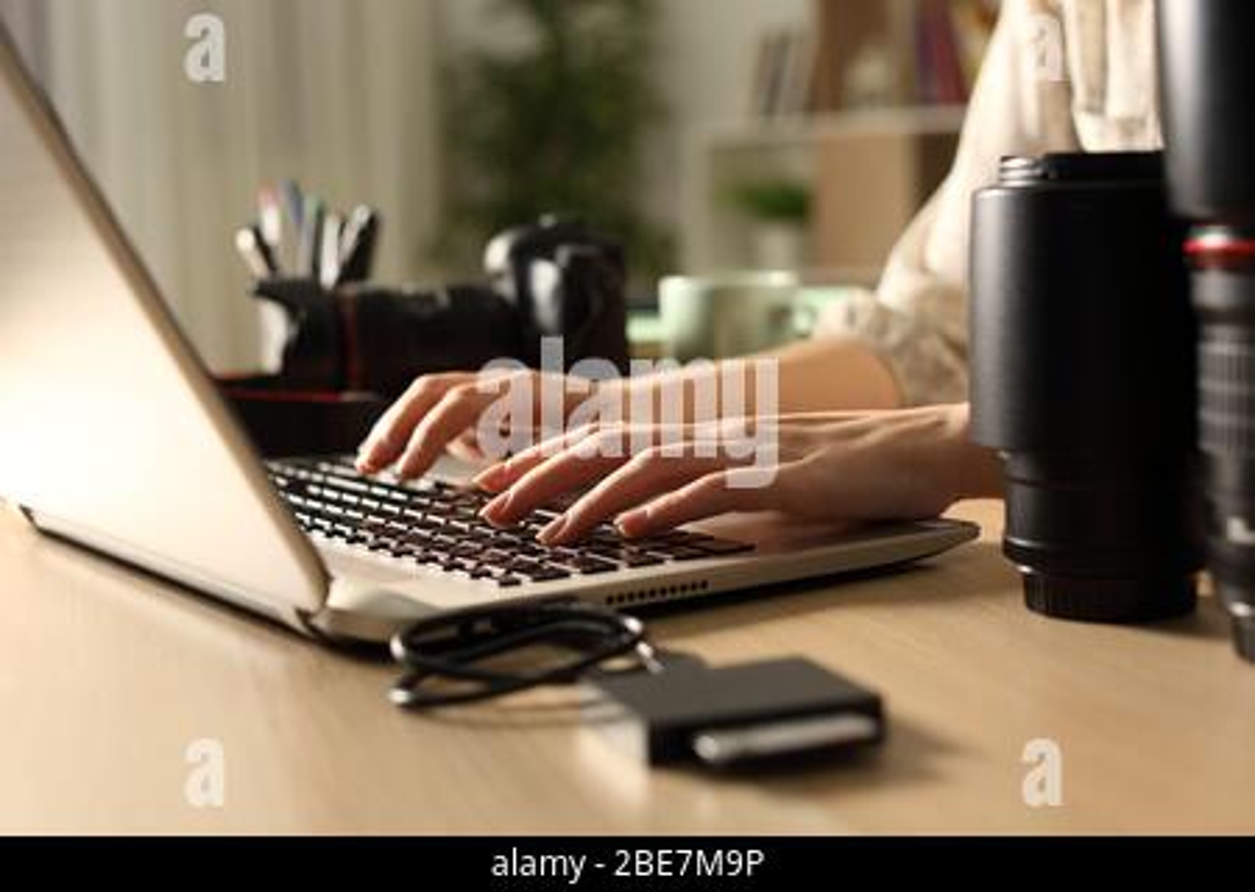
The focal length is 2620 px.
Question: Give me the depth of the pen at (x=294, y=221). Answer in cm.
Answer: 173.5 cm.

Question: What depth would a depth sensor at the camera report for the telephoto lens at (x=1089, y=383)? Answer in cm.
Answer: 73.3 cm.

Question: Looking at this photo, would you say the laptop keyboard at (x=458, y=528) is nearer to the camera than the dslr camera at (x=458, y=316)? Reply YES or NO.
Answer: YES.

Question: At what distance from the camera does point (x=1225, y=673) appear? Answer in cm.
Answer: 71.4 cm.

Question: Kindly provide the distance between the telephoto lens at (x=1089, y=383) and the laptop keyboard at (x=458, y=528). Answer in cm.
Answer: 23.5 cm.

Question: Work out how far point (x=350, y=664) is from the camera's viewpoint. Answer in cm.
Answer: 73.9 cm.

Question: Depth to point (x=969, y=726), please. Answer in cm.
Answer: 67.7 cm.

